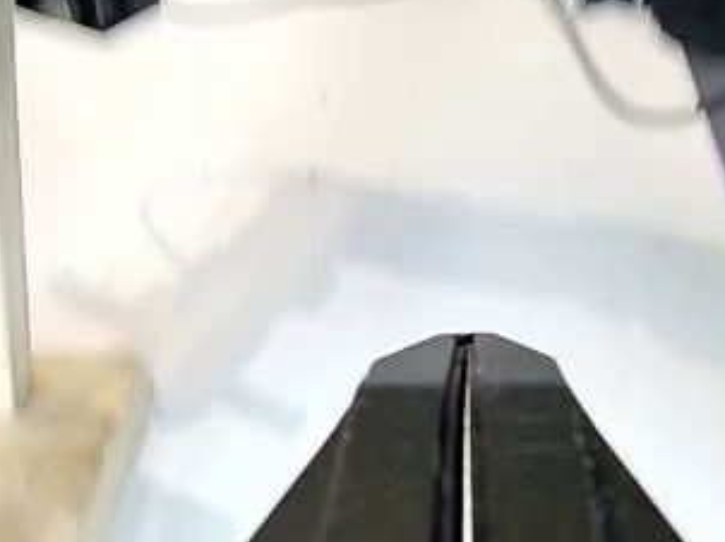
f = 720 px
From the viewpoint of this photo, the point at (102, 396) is 279 millimeters away.
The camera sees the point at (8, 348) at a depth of 248 millimeters.
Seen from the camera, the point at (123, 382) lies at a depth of 285 millimeters.
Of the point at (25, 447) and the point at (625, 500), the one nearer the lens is the point at (625, 500).
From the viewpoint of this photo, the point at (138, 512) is 266 millimeters away.
